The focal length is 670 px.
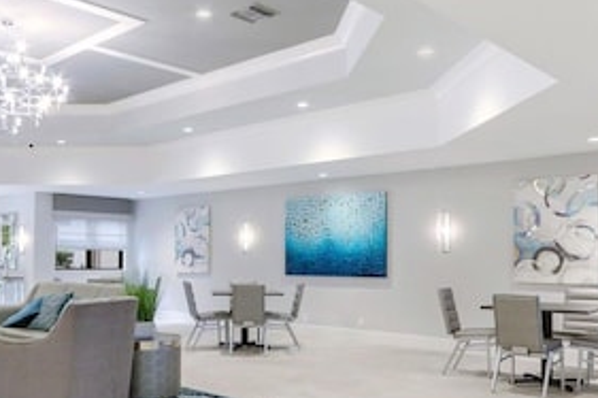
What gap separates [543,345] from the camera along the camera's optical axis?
21.9 feet

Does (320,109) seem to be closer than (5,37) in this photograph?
No

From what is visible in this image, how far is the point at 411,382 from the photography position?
7.15 m

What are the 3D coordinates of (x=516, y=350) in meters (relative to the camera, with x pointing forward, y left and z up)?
(6.99, -2.10, -1.49)

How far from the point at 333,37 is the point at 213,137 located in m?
4.00

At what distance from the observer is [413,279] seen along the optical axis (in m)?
10.3

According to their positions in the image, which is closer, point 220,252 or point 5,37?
point 5,37

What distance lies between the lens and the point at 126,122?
33.1 ft

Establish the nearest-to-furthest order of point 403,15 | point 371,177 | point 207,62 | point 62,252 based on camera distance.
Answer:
point 403,15 < point 207,62 < point 371,177 < point 62,252

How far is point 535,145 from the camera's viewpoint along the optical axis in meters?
8.39

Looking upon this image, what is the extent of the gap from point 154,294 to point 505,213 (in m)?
4.97

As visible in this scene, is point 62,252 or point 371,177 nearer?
point 371,177

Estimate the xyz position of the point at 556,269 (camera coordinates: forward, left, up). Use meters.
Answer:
(8.95, -3.17, -0.88)

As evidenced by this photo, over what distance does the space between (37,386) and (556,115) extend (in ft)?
17.2

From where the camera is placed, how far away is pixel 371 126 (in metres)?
8.99

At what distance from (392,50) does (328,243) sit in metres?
4.99

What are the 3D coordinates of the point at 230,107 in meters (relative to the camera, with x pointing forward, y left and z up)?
(8.75, 0.92, 1.19)

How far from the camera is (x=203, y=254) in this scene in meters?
12.9

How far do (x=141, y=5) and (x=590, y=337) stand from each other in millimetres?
5482

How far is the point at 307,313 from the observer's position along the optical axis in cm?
1143

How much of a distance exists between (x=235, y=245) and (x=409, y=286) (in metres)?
3.58

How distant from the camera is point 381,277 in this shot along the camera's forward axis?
1056cm

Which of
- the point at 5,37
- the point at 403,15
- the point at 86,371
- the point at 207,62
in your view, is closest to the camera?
the point at 86,371
